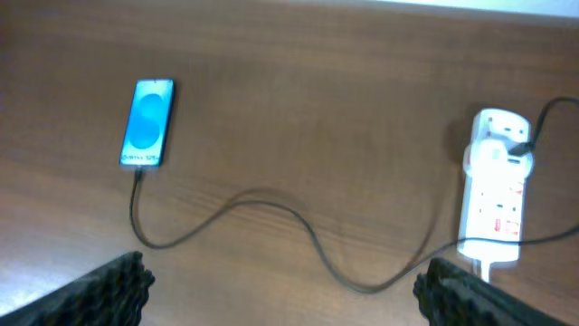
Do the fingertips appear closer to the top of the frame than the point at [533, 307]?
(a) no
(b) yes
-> (b)
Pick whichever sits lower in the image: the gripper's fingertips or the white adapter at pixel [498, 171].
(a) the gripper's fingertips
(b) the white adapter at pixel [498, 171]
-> (a)
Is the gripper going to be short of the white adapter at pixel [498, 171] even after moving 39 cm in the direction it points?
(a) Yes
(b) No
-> (b)
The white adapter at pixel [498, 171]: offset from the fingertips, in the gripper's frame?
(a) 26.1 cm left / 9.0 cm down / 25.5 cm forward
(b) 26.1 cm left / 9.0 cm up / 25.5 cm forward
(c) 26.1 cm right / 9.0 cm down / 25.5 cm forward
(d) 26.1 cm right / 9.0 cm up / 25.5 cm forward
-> (c)
